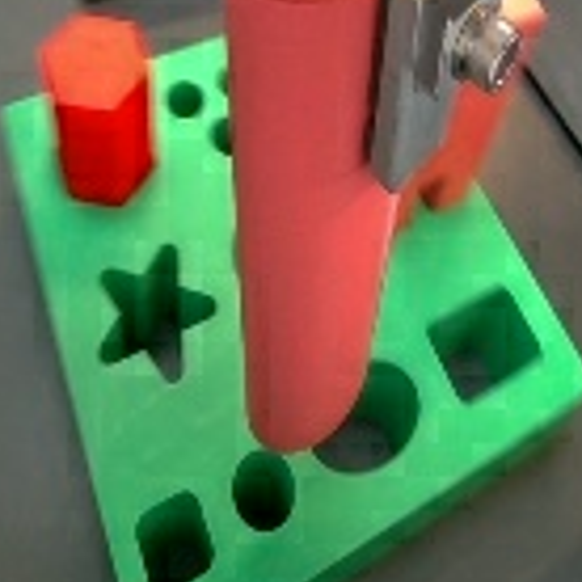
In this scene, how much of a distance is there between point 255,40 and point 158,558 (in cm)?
22.1

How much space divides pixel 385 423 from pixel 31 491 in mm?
174

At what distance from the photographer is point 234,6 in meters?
0.130

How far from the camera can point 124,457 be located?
281 millimetres

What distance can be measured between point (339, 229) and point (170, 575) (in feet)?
0.633

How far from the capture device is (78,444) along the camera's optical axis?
13.05 inches

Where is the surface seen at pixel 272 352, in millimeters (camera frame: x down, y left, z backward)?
(13, 6, -198)

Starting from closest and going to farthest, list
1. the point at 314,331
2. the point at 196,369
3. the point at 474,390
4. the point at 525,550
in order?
the point at 314,331
the point at 196,369
the point at 525,550
the point at 474,390

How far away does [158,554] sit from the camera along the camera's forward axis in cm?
30.3

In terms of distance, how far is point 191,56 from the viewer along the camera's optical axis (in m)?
0.378

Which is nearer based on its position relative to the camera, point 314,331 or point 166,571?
point 314,331

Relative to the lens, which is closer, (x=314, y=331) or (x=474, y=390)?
(x=314, y=331)

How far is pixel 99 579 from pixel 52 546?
0.98 inches

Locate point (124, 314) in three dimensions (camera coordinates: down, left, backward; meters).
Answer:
(0.008, 0.084, -0.337)

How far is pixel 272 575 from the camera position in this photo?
0.889 feet

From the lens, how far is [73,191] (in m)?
0.326

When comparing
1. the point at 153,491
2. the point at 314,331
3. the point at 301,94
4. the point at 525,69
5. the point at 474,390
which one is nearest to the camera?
the point at 301,94

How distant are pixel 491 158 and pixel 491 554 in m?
0.201

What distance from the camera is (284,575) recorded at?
272mm

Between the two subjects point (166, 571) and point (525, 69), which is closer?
point (166, 571)

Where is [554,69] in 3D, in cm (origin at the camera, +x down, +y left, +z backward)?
(-12.0, -19.1, -46.8)

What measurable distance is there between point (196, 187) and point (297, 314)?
172 mm

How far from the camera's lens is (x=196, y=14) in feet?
1.525
